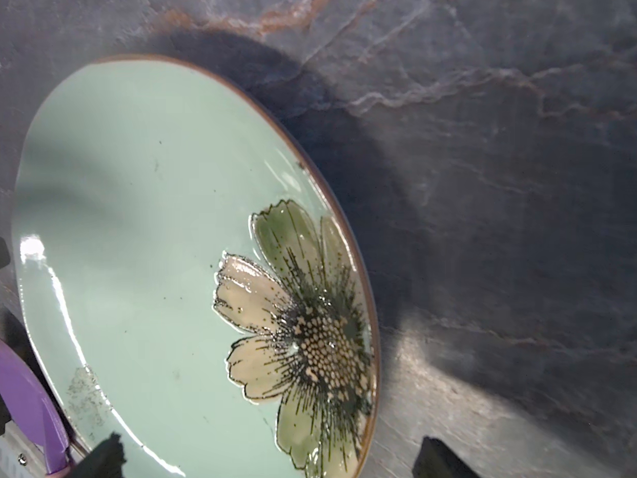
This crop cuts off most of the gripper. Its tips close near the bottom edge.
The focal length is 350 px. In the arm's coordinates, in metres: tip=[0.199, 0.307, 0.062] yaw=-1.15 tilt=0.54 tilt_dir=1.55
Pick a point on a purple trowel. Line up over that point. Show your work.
Purple trowel: pixel (37, 419)
Spot straight below the gripper: (315, 385)
Error right in the image ≈ -0.223 m
Error up in the image ≈ -0.099 m
Image right, in the arm's axes = (cos(yaw), sin(yaw)) = (cos(-1.15), sin(-1.15)) = (0.408, -0.913)
Image up, in the arm's axes = (-sin(yaw), cos(yaw)) = (0.913, 0.408)
Move = error right × image right + error up × image up = -0.223 × (0.408, -0.913) + (-0.099) × (0.913, 0.408) = (-0.181, 0.163) m
Goal = tip + move = (0.199, 0.307) + (-0.181, 0.163) = (0.018, 0.470) m
Distance to move = √((-0.181)² + 0.163²) = 0.244 m
Lined up to begin with (within 0.02 m)? 0.244 ≥ 0.02, so no
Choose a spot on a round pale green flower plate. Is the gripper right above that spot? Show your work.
Round pale green flower plate: pixel (194, 289)
Spot straight below the gripper: (315, 385)
Error right in the image ≈ -0.059 m
Error up in the image ≈ 0.025 m
Image right, in the arm's axes = (cos(yaw), sin(yaw)) = (cos(-1.15), sin(-1.15)) = (0.408, -0.913)
Image up, in the arm's axes = (-sin(yaw), cos(yaw)) = (0.913, 0.408)
Move = error right × image right + error up × image up = -0.059 × (0.408, -0.913) + 0.025 × (0.913, 0.408) = (-0.001, 0.064) m
Goal = tip + move = (0.199, 0.307) + (-0.001, 0.064) = (0.198, 0.371) m
Distance to move = √((-0.001)² + 0.064²) = 0.064 m
Lined up (within 0.02 m)? 0.064 ≥ 0.02, so no
